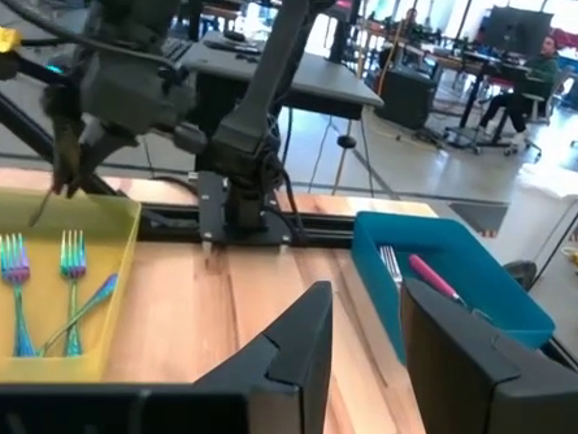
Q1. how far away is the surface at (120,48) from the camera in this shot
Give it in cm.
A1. roughly 33.4 cm

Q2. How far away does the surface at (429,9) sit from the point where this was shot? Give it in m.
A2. roughly 4.720 m

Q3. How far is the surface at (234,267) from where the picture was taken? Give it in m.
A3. roughly 0.563 m

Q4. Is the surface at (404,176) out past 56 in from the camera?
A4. yes

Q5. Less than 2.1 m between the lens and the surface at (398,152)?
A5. no

